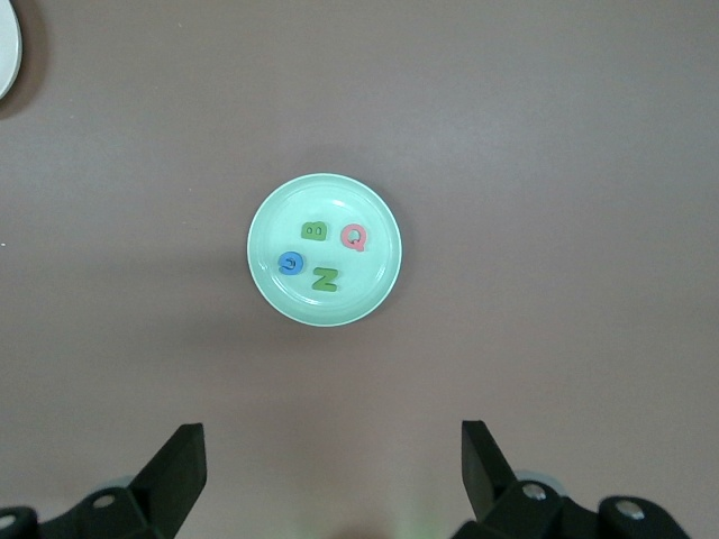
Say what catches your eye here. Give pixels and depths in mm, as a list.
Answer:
- green plate (326, 311): 584 mm

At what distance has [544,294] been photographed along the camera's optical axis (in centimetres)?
58.8

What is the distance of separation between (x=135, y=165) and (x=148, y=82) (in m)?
0.107

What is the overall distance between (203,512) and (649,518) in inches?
28.32

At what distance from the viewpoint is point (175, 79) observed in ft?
1.796

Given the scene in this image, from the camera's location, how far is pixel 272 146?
0.561 m

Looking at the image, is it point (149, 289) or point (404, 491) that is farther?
point (404, 491)

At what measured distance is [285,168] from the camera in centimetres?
56.5

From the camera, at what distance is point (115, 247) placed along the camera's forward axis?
0.588 m

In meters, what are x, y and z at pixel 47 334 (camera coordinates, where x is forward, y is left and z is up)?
(0.613, 0.447, -0.089)

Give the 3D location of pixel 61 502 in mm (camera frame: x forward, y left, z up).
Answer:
(662, 462, -356)

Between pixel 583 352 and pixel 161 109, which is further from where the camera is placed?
pixel 583 352

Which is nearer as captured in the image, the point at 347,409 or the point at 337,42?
the point at 337,42

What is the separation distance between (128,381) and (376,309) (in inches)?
14.72

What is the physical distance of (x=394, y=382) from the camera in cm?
61.5

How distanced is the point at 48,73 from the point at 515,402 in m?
0.761

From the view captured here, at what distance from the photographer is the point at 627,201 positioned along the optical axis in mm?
563

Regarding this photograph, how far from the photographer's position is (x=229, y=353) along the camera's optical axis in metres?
0.612
